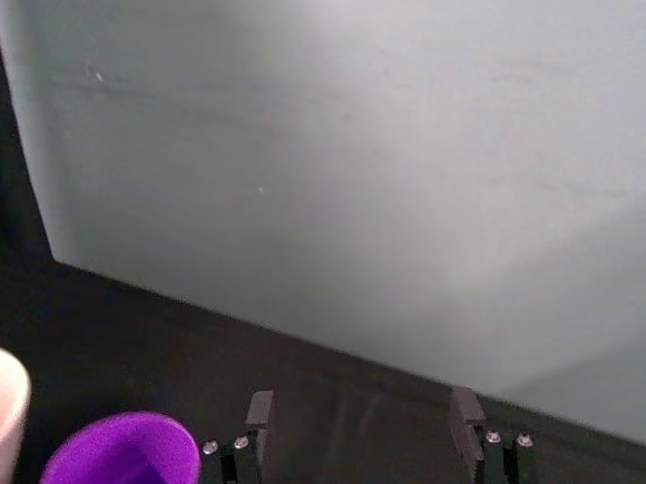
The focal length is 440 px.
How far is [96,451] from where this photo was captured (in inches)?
8.44

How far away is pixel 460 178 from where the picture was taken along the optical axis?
24.50 inches

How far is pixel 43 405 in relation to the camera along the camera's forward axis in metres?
0.334

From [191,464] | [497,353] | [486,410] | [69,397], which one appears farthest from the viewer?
[497,353]

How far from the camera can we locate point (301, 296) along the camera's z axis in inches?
30.99

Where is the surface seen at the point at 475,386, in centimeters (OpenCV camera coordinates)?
(25.8, 24.6, 73.5)

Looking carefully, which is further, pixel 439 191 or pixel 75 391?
pixel 439 191

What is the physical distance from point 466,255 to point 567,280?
145mm

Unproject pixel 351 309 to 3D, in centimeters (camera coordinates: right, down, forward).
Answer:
(5.0, 11.8, 76.3)

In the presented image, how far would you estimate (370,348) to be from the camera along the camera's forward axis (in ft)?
2.555

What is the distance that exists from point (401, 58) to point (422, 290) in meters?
0.352

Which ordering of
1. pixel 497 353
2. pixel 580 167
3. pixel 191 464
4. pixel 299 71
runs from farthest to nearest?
pixel 497 353
pixel 299 71
pixel 580 167
pixel 191 464

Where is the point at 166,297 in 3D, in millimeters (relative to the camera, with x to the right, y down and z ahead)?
(-167, 60, 472)

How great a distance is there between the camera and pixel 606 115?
1.758 feet

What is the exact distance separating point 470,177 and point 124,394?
1.646 feet

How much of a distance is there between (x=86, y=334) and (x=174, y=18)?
0.517 metres

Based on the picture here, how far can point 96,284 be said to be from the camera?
1.593ft

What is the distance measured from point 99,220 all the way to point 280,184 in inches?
16.31

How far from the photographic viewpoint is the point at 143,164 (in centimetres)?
79.8

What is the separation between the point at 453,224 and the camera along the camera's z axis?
25.53 inches

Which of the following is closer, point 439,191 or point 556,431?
point 556,431

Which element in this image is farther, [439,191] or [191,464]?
[439,191]

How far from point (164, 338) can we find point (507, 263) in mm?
483
